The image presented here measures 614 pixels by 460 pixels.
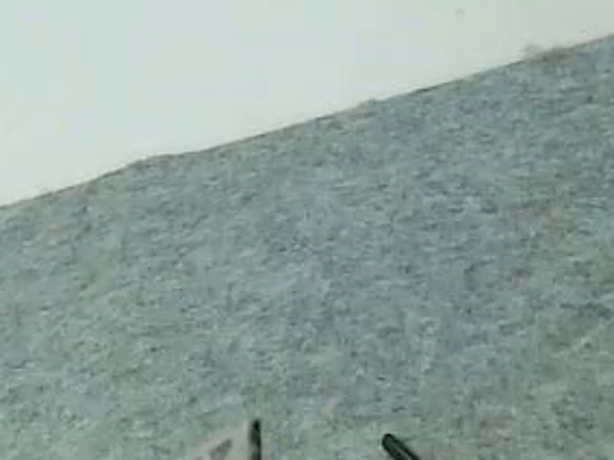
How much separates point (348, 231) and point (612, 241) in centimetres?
10.0

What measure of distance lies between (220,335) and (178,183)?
112 mm

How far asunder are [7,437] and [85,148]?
16.0 centimetres

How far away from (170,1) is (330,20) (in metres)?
0.07

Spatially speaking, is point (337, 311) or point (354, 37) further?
point (354, 37)

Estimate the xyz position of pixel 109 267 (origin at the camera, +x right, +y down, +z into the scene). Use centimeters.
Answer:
(-7.9, 1.5, 40.0)

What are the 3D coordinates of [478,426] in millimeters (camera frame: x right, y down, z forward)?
(50, 57, 280)

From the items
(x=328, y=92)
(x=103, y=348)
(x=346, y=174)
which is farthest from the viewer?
(x=328, y=92)

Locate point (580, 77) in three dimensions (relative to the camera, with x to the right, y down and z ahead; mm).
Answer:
(118, -66, 418)

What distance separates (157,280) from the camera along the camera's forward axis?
384 mm

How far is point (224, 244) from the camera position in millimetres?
392

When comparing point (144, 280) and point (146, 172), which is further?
point (146, 172)

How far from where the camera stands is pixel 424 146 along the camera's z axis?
16.11 inches

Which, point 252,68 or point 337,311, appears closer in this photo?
point 337,311

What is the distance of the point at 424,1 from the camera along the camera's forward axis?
42.6 centimetres

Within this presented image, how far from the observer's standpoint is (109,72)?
43.5cm

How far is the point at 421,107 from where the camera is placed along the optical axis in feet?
1.43

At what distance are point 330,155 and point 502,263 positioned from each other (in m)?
0.11

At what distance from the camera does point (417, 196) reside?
38.2 cm

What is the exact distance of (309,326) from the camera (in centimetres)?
33.8

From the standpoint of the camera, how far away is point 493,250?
1.125 feet

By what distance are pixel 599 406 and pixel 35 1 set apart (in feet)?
0.92

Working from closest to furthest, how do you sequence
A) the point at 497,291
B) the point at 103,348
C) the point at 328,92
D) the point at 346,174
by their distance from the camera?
the point at 497,291 → the point at 103,348 → the point at 346,174 → the point at 328,92
